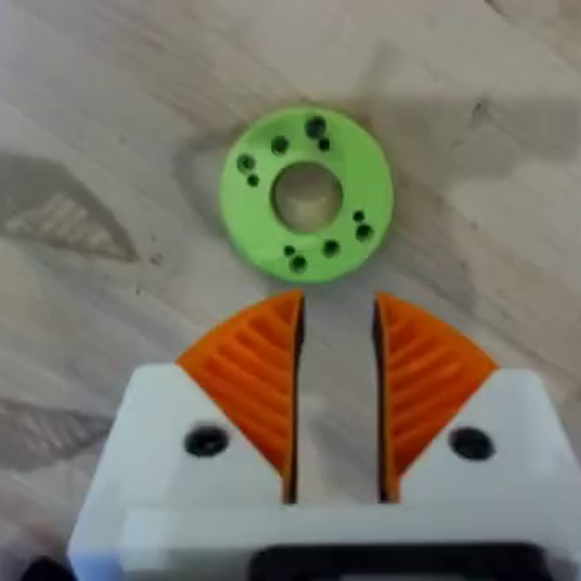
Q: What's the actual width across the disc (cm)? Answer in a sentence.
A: The width of the disc is 8.8 cm.
